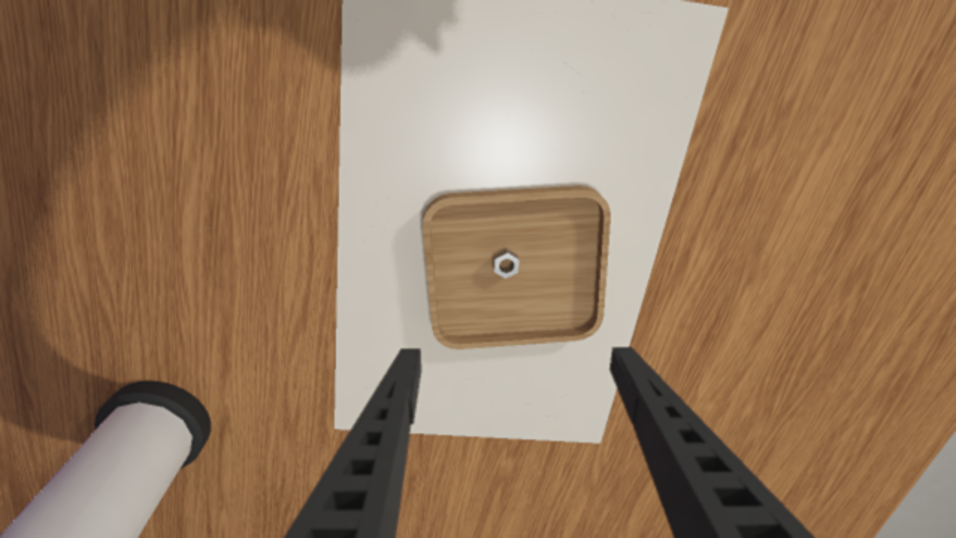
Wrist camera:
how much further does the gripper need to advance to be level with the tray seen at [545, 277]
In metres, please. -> 0.279 m
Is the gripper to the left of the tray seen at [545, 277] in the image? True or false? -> true
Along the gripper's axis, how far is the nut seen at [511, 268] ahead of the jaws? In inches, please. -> 10.7 in
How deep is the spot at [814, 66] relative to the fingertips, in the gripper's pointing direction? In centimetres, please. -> 29.6 cm
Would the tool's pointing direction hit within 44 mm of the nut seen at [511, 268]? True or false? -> false
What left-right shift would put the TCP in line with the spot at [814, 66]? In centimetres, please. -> 24.3 cm right
